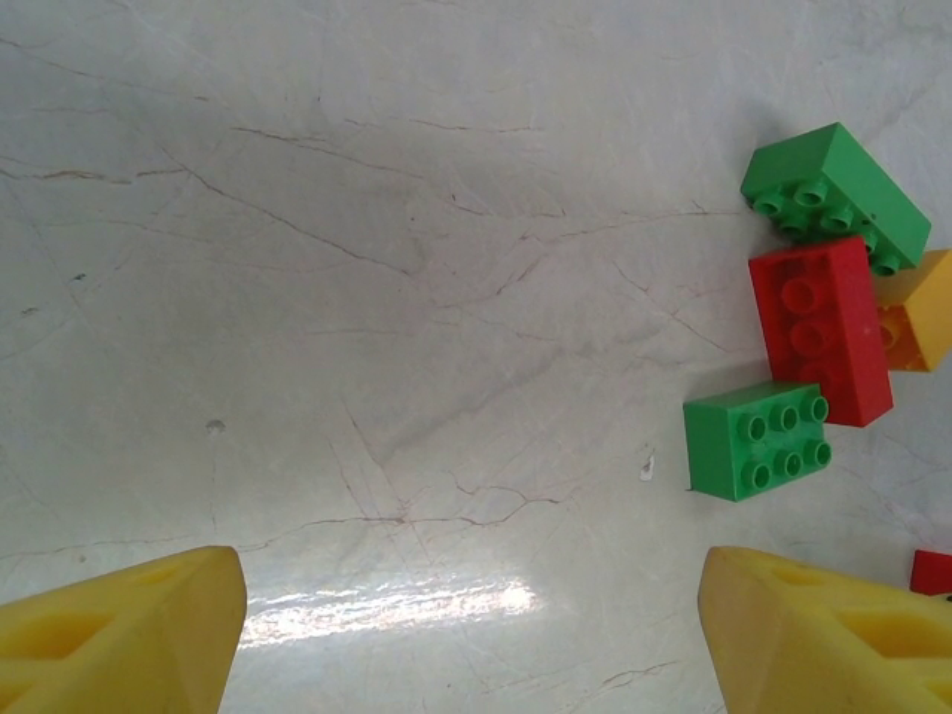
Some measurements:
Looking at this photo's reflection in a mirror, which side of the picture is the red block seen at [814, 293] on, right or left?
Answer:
left
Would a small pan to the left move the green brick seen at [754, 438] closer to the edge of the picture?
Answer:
yes
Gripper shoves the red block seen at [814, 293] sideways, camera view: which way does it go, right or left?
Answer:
right
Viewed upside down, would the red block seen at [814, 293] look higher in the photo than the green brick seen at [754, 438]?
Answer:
no
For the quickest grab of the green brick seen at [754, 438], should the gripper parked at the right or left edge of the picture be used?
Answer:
right
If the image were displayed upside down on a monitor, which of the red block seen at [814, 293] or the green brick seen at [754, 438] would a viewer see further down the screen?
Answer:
the red block
